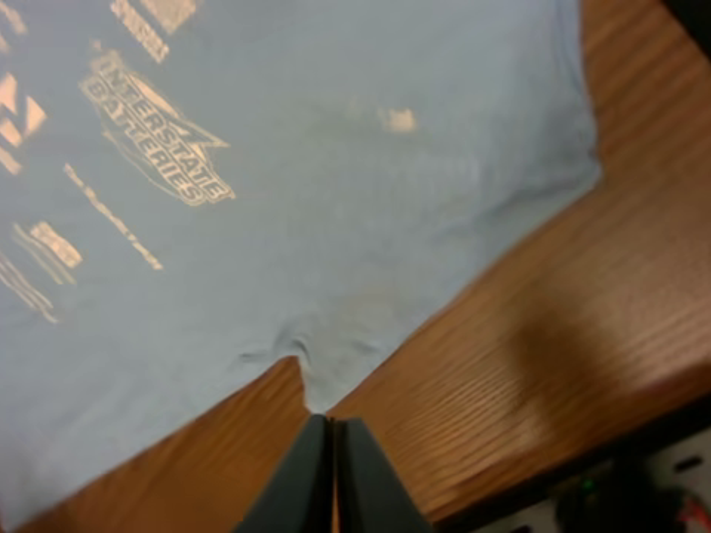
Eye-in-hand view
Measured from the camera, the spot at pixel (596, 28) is 227 mm away.
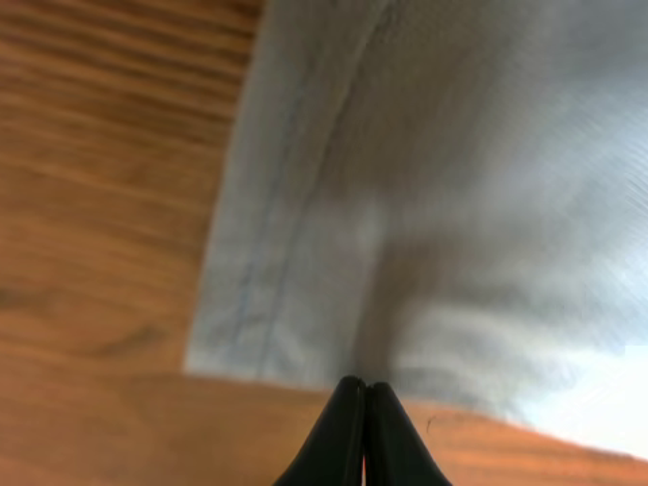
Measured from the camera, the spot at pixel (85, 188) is 89 mm away.
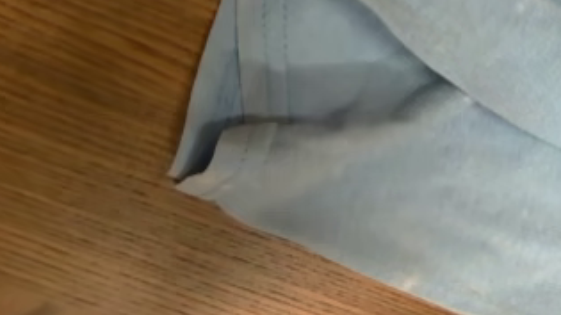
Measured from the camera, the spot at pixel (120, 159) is 202 mm away.
